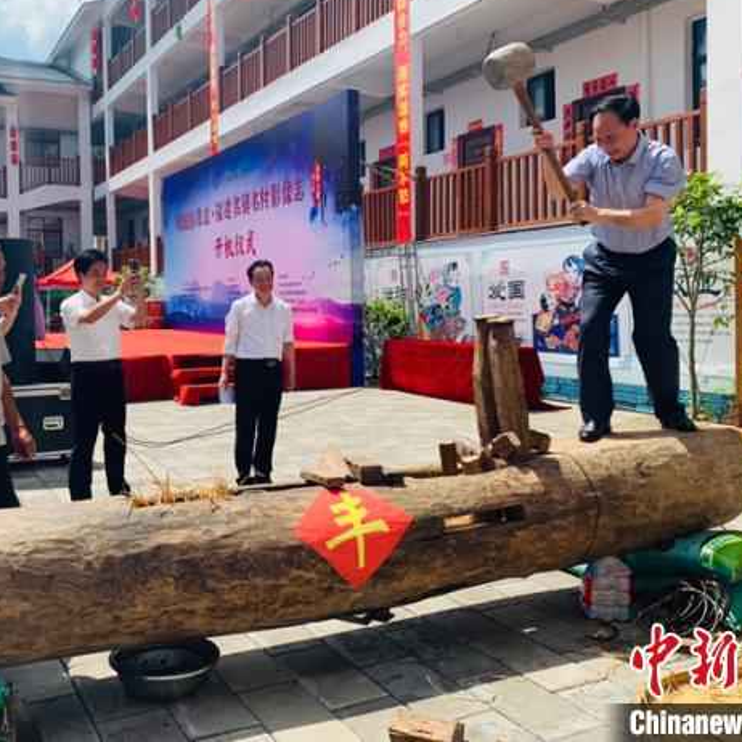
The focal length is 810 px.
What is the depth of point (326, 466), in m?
3.025
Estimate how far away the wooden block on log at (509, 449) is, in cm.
325.2
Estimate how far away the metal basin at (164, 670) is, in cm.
275.0
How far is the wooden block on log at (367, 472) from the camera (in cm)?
306.1
